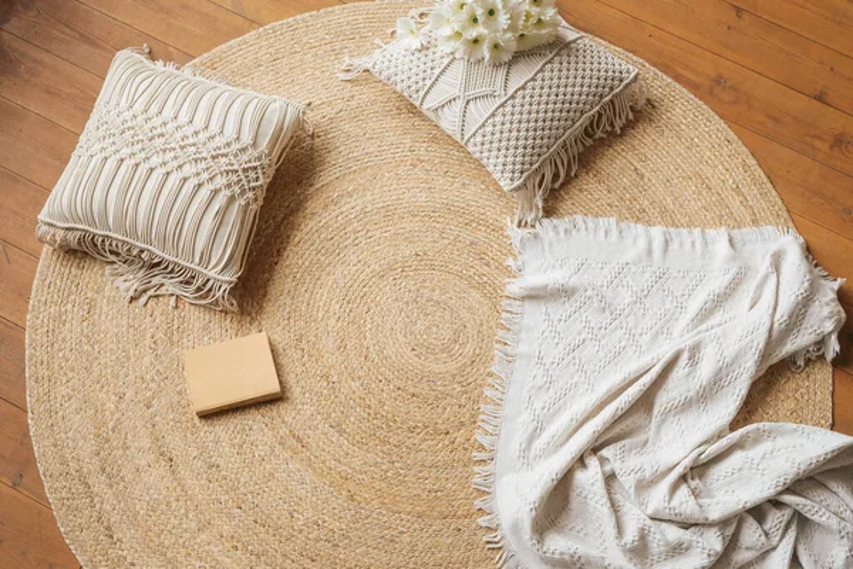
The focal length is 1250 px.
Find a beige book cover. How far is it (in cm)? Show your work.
Location: (231, 374)
Endpoints: (188, 384), (273, 364)
Size in pixels = sqrt((273 - 188)^2 + (384 - 364)^2) = 87 px
Actual size ≈ 17.5 cm
Distance = focal length * actual size / size in pixels = 1250 * 17.5 / 87 = 251.4 cm
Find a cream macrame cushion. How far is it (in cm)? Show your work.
Location: (516, 105)
Endpoints: (343, 77), (624, 123)
Size in pixels = sqrt((624 - 343)^2 + (123 - 77)^2) = 285 px
Actual size ≈ 57.6 cm
Distance = focal length * actual size / size in pixels = 1250 * 57.6 / 285 = 252.6 cm
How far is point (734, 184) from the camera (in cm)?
261.0
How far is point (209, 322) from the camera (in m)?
2.554
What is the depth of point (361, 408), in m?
2.519
